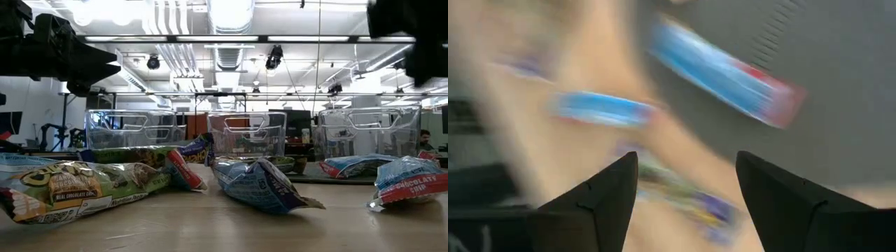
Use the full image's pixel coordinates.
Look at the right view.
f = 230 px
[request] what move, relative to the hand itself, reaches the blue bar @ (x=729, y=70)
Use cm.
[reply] The displacement from the fingertips to the blue bar @ (x=729, y=70) in the end-effector frame is 3.9 centimetres right, 3.1 centimetres up and 10.4 centimetres forward.
